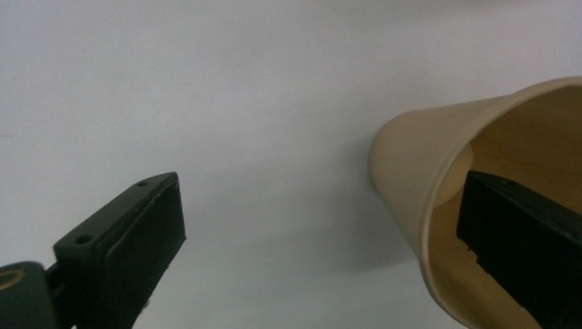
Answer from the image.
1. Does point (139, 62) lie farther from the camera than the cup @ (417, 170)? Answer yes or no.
Yes.
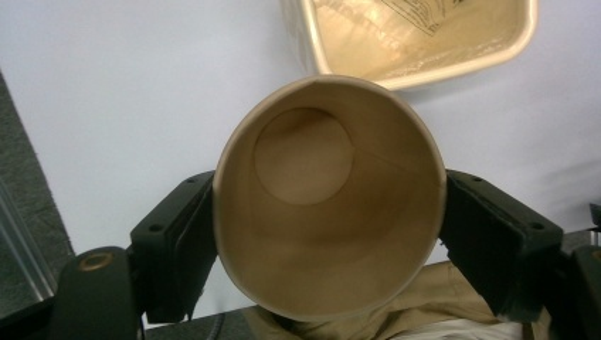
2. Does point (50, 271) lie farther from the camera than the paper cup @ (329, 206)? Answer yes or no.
Yes.
